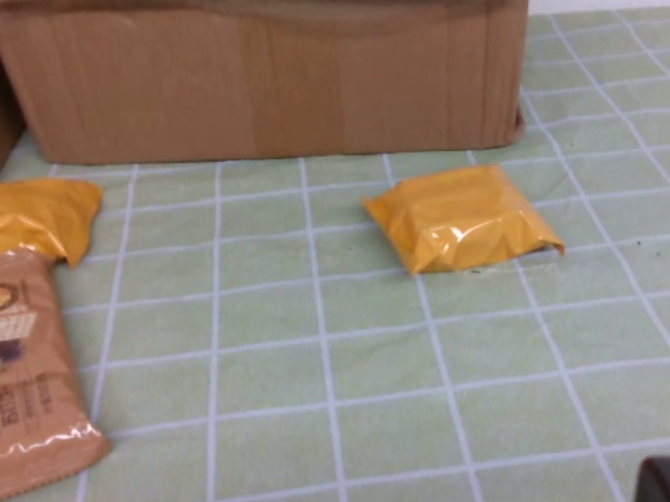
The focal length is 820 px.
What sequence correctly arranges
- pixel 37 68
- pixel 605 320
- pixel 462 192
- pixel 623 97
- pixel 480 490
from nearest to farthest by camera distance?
pixel 480 490 < pixel 605 320 < pixel 462 192 < pixel 37 68 < pixel 623 97

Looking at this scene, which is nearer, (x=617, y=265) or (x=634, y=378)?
(x=634, y=378)

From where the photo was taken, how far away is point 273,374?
1.134 feet

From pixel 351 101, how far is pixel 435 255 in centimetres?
12.4

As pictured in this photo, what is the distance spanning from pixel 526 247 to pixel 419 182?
0.063m

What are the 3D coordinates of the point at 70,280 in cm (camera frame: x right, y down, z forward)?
(-12.9, 1.4, 40.7)

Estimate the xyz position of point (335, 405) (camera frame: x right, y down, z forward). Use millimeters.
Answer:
(0, 63, 329)

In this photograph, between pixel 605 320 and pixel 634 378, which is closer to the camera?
pixel 634 378

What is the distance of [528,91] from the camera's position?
529mm

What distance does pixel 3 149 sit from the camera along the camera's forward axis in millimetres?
501

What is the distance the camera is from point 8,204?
16.40 inches

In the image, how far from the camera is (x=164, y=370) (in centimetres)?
35.3

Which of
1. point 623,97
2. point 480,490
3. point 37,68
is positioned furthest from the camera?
point 623,97

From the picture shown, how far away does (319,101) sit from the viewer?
1.506 feet

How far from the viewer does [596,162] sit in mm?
457

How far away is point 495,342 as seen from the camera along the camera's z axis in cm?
35.1

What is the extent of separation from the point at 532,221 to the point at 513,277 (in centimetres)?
2.8

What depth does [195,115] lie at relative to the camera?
18.39 inches

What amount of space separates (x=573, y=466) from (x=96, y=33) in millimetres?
317

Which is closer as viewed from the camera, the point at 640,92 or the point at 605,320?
the point at 605,320

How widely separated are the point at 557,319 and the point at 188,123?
235 mm

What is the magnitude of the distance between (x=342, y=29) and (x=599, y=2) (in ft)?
0.901

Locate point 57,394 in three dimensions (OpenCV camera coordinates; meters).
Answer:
(-0.108, 0.056, 0.323)
